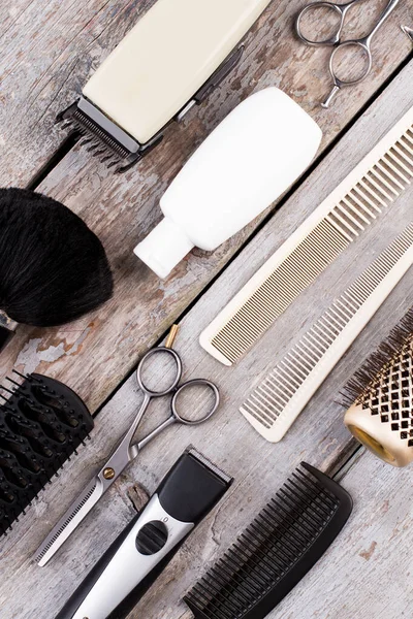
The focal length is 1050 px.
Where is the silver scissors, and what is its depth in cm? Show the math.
Pixel: (127, 447)
Opposite edges: (40, 564), (177, 327)
Span in pixels = sqrt((177 - 40)^2 + (564 - 327)^2) = 274 px
Physical span ≈ 16.4 cm
Depth = focal length * physical span / span in pixels = 1050 * 16.4 / 274 = 62.8 cm
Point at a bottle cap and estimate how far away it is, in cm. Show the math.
Pixel: (164, 248)
Opposite edges: (149, 266), (180, 228)
Span in pixels = sqrt((180 - 149)^2 + (266 - 228)^2) = 49 px
Physical span ≈ 2.8 cm
Depth = focal length * physical span / span in pixels = 1050 * 2.8 / 49 = 60.0 cm
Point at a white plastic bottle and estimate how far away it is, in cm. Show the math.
Pixel: (231, 176)
Opposite edges: (147, 263), (299, 108)
Span in pixels = sqrt((299 - 147)^2 + (263 - 108)^2) = 217 px
Physical span ≈ 12.2 cm
Depth = focal length * physical span / span in pixels = 1050 * 12.2 / 217 = 59.0 cm
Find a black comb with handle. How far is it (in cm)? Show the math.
Pixel: (275, 549)
Opposite edges: (207, 617), (337, 483)
Span in pixels = sqrt((337 - 207)^2 + (617 - 483)^2) = 187 px
Physical span ≈ 11.2 cm
Depth = focal length * physical span / span in pixels = 1050 * 11.2 / 187 = 62.9 cm
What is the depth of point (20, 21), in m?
0.64
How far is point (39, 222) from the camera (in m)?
0.59
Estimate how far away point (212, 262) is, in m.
0.65
